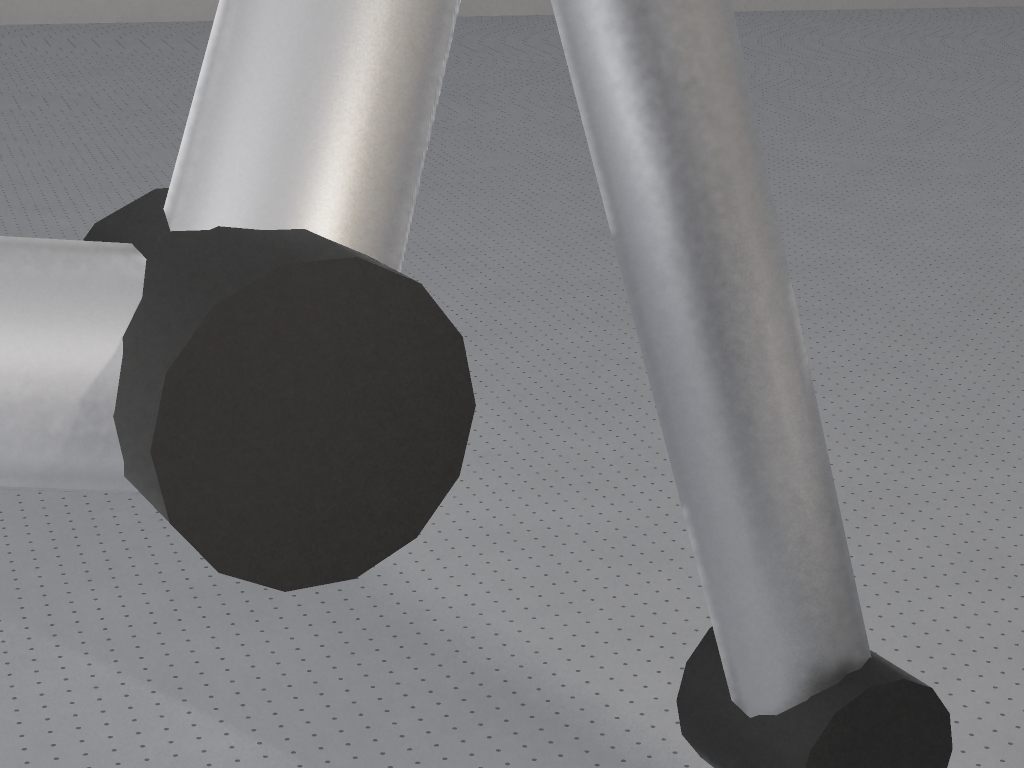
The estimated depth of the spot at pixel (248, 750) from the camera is 70.4 centimetres.
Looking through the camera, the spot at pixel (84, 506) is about 93.7 centimetres away.
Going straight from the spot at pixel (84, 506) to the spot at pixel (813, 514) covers 55.5 centimetres.
